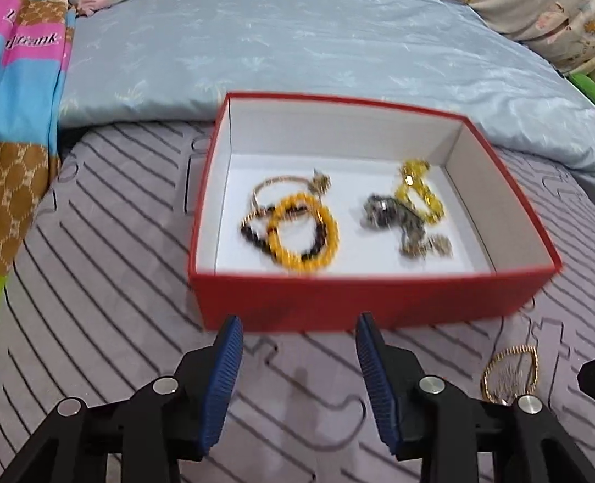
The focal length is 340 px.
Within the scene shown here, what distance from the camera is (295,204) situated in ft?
0.857

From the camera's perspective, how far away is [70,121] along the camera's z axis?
28.9 centimetres

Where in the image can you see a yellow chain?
(417, 192)

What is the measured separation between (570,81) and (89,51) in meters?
1.332

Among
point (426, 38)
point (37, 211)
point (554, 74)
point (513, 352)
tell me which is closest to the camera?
point (513, 352)

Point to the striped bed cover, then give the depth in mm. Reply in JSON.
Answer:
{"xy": [121, 315], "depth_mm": 192}

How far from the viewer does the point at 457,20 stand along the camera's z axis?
0.767 metres

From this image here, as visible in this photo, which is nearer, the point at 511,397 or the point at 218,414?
the point at 218,414

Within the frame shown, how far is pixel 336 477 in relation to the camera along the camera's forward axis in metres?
0.150

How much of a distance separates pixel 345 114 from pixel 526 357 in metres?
0.250

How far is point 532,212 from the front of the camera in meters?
0.204

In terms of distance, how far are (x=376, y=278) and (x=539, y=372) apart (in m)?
0.170

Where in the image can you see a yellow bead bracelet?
(306,236)

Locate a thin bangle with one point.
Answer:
(281,186)

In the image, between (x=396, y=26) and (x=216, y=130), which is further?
(x=396, y=26)

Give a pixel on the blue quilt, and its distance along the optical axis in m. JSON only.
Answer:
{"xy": [352, 36], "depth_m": 0.479}

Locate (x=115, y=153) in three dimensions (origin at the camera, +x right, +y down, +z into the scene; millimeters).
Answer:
(-179, -85, 290)

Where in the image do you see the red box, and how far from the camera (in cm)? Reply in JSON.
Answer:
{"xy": [352, 299], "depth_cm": 16.9}

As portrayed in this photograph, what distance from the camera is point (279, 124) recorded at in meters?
0.286

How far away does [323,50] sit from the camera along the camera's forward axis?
41.6 centimetres

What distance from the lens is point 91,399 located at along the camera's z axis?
15.4cm

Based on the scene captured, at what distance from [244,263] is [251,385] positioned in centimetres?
8.4

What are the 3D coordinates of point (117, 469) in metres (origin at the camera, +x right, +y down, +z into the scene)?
(-0.097, 0.124, 0.133)
